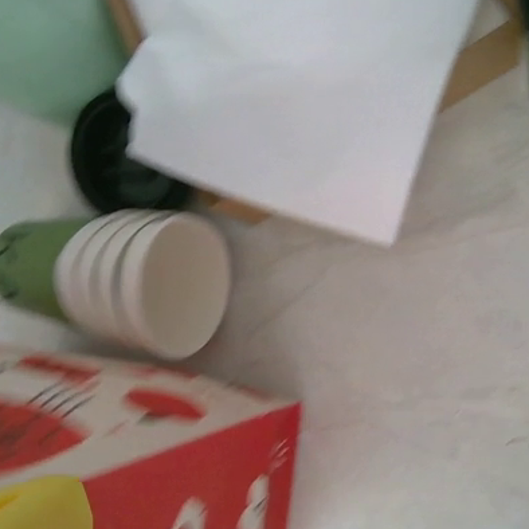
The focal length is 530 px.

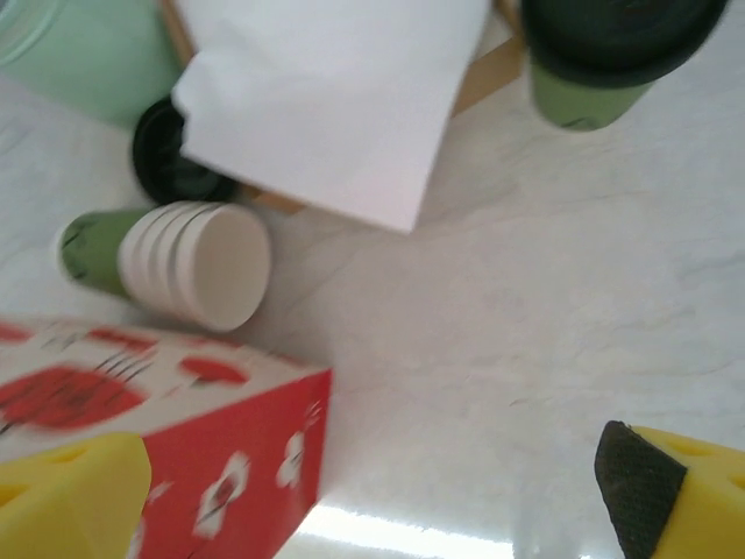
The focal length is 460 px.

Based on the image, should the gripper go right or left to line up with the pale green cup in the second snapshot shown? left
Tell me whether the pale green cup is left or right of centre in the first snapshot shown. left
